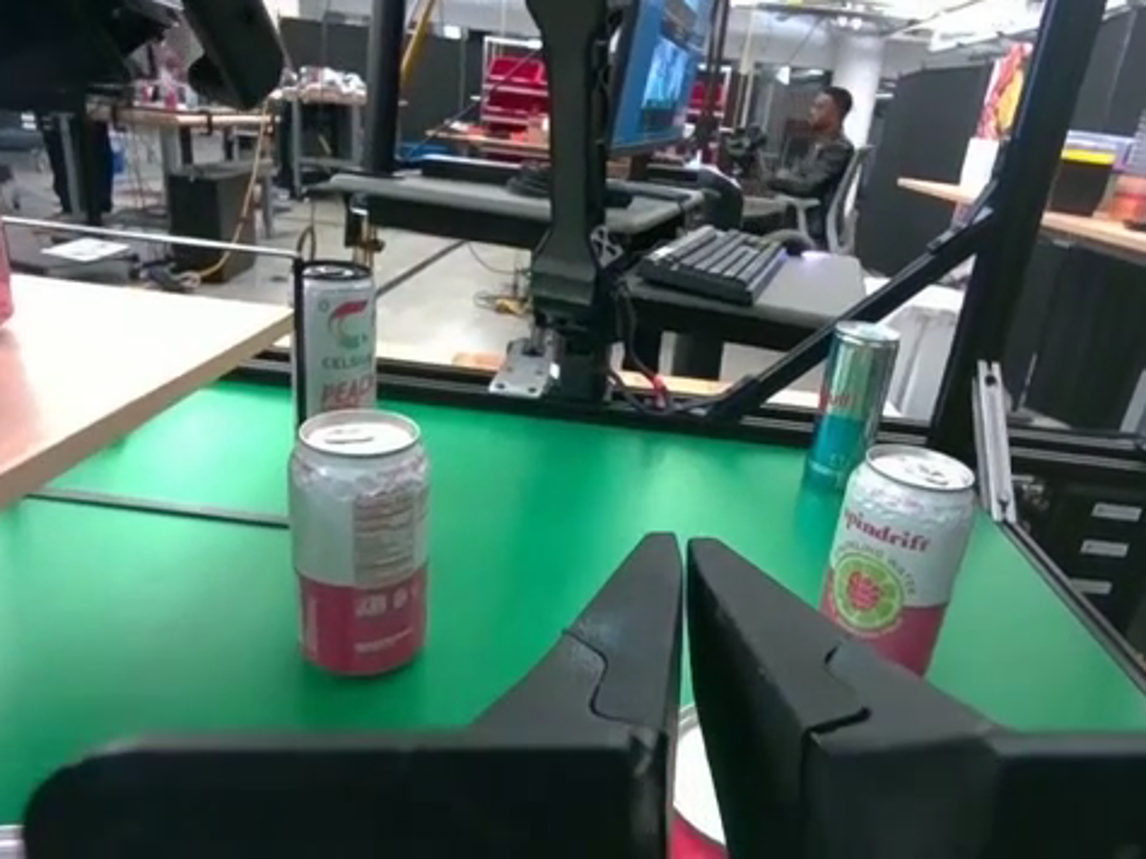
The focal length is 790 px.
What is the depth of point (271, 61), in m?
0.27
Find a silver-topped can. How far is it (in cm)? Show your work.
Location: (860, 365)
Opposite edges: (832, 486), (869, 324)
Apparent size = √((869 − 832)² + (486 − 324)²) = 166 px
True size ≈ 13.8 cm
Distance = focal length × true size / apparent size = 790 × 13.8 / 166 = 65.7 cm
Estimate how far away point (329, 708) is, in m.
0.37
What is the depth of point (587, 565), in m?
0.51
